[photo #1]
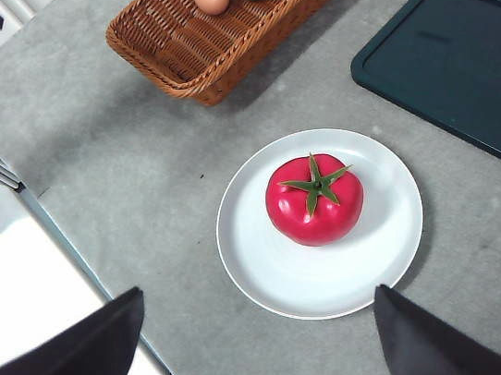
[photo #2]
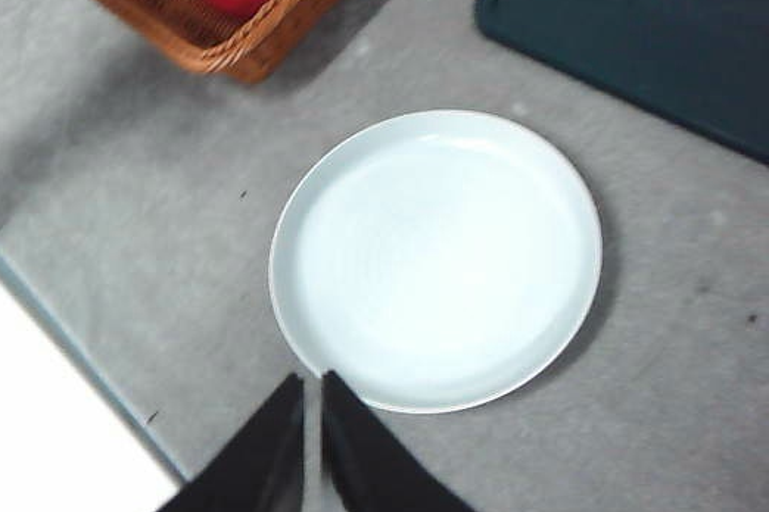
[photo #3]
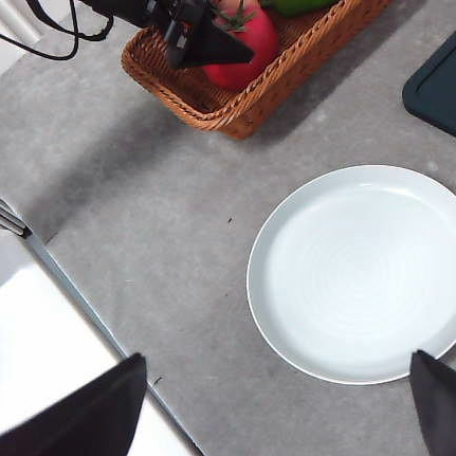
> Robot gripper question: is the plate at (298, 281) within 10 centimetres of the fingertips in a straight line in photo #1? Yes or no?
No
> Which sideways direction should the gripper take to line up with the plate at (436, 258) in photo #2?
right
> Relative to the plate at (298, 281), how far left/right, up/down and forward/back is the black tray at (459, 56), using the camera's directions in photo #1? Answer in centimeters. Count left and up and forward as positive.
[-16.5, 21.5, 4.7]
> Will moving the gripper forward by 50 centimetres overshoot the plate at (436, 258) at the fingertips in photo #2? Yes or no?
Yes
